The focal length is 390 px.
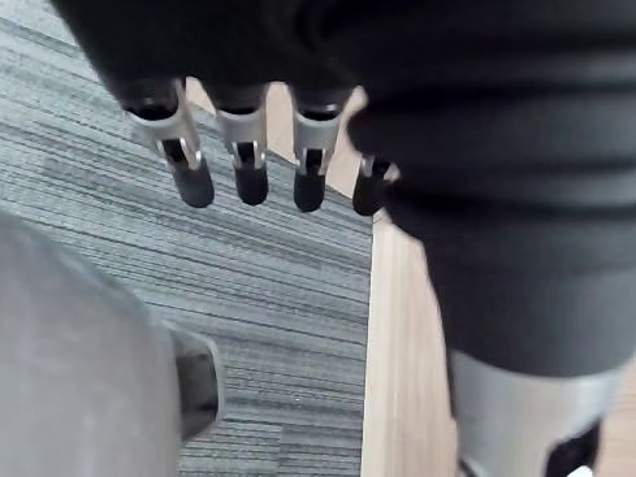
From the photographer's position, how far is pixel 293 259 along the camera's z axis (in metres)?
0.536

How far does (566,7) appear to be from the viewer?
0.117 feet

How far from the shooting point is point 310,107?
0.107m

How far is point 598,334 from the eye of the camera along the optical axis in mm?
42

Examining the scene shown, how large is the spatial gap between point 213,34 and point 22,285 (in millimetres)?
49

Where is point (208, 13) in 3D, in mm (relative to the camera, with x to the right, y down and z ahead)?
(-15, -30, 55)

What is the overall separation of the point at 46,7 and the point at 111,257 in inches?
12.67

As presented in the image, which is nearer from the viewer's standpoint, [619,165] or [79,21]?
[619,165]

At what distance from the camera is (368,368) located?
0.532 m

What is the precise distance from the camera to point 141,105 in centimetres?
10.9

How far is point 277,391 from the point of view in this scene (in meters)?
0.466

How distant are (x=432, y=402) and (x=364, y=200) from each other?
0.448 metres

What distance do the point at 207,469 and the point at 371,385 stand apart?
0.229 metres

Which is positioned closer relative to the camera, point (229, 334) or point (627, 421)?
point (229, 334)

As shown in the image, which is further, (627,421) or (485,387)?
(627,421)

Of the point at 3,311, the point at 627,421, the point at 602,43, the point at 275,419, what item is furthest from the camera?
the point at 627,421

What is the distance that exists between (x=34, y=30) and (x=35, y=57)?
0.038m

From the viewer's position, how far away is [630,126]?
0.123ft

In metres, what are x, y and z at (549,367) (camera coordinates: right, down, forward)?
(0.026, 0.015, 0.044)

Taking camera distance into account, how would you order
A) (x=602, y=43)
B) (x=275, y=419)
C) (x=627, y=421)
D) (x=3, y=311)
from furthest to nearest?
(x=627, y=421) → (x=275, y=419) → (x=3, y=311) → (x=602, y=43)

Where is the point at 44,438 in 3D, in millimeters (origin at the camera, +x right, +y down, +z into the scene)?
(-41, 30, 56)

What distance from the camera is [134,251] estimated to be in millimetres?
444

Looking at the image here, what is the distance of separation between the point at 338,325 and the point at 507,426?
0.498 metres
